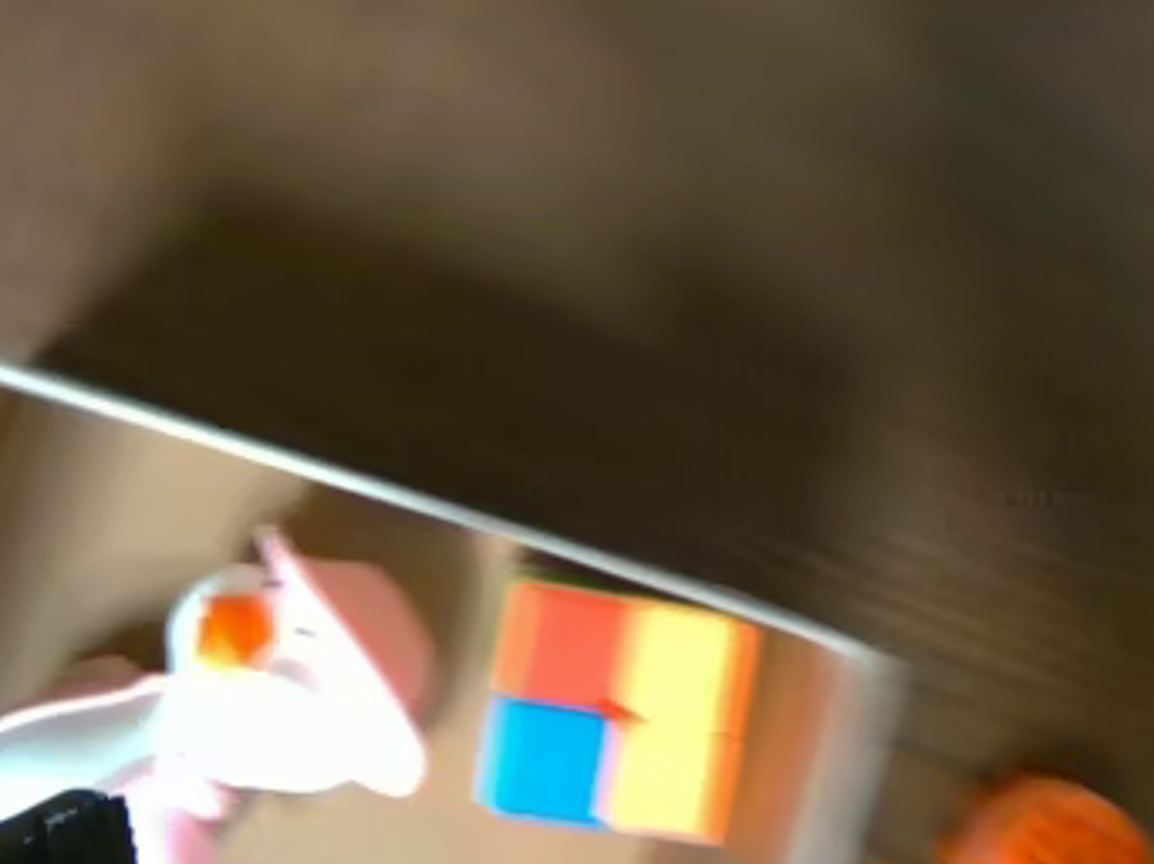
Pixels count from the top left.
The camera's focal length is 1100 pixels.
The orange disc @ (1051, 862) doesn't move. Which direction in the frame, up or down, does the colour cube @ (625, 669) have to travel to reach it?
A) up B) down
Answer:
B
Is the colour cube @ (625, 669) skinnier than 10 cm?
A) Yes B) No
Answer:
A
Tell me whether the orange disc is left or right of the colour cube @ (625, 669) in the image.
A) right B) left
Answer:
A
